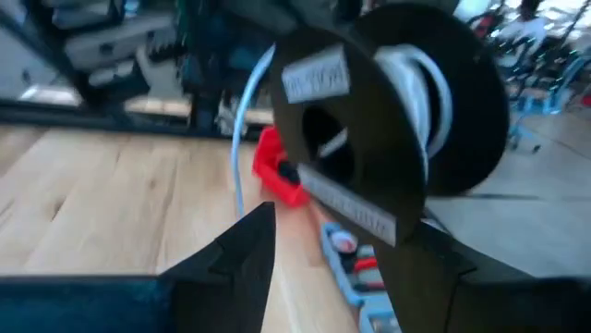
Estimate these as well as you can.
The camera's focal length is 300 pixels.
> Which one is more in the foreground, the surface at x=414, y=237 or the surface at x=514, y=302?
the surface at x=514, y=302
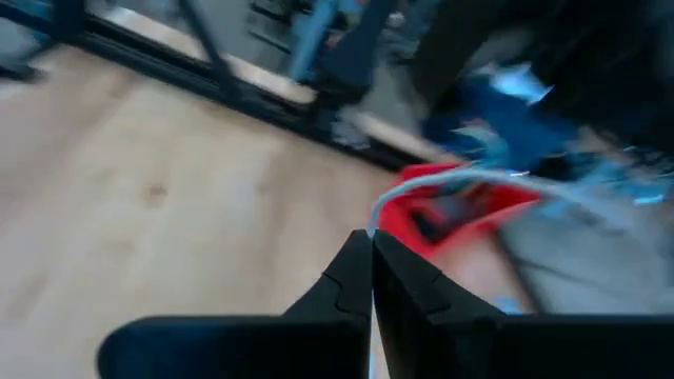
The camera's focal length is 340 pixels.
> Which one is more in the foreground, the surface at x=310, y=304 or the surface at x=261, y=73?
the surface at x=310, y=304
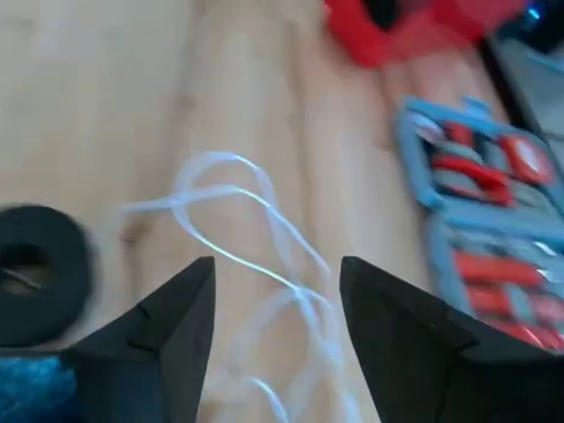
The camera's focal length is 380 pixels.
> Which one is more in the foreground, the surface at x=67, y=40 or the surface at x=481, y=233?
the surface at x=67, y=40
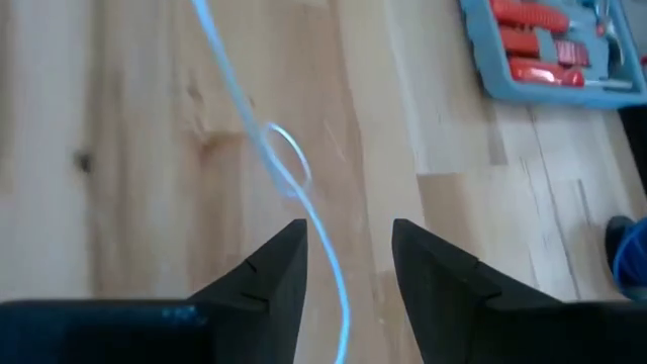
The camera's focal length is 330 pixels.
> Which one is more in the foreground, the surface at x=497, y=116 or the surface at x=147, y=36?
the surface at x=147, y=36
